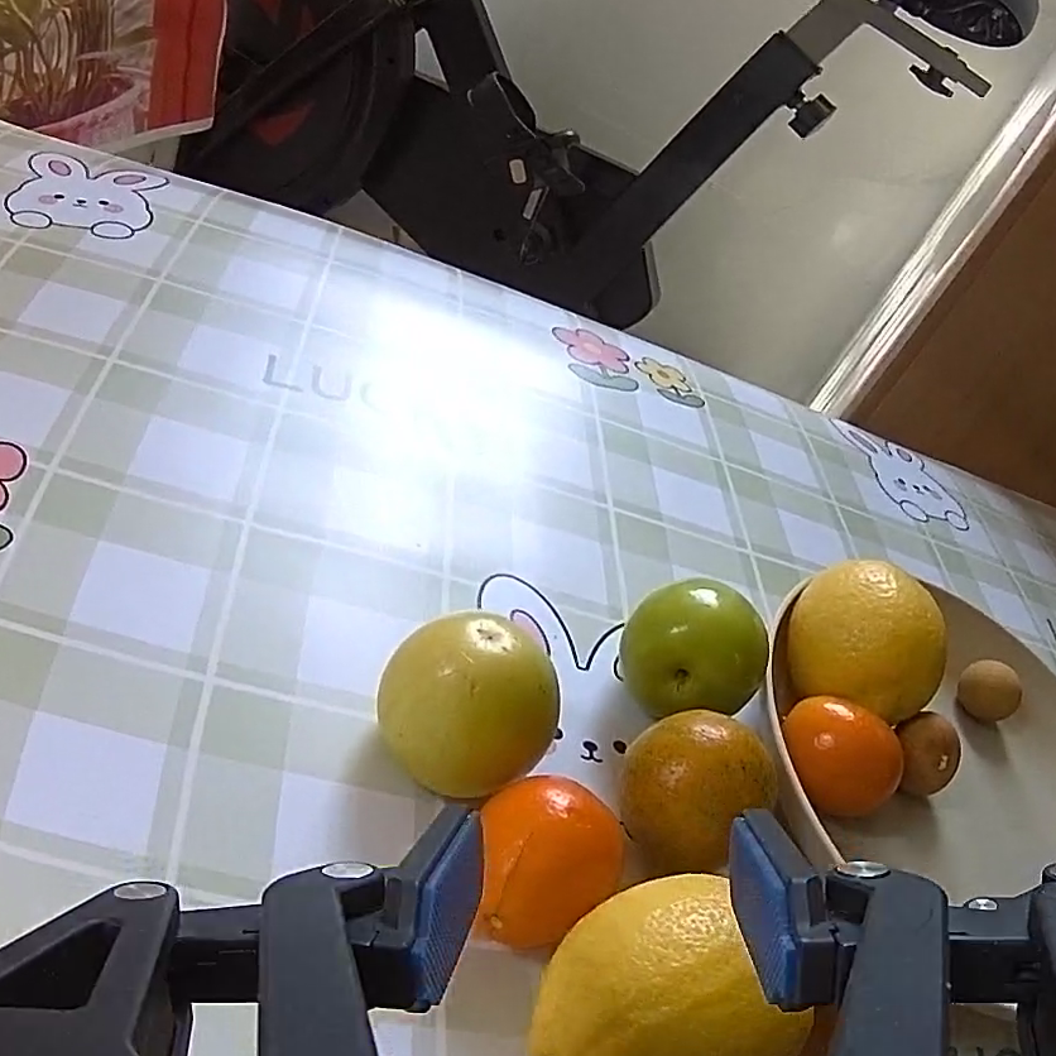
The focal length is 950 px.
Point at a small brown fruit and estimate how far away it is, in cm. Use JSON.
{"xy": [932, 753], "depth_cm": 30.0}
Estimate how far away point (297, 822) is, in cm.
21.2
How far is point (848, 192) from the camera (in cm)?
113.9
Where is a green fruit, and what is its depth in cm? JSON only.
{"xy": [694, 644], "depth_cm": 26.8}
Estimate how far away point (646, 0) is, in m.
1.097
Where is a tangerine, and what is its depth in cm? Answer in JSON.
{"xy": [841, 747], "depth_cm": 27.3}
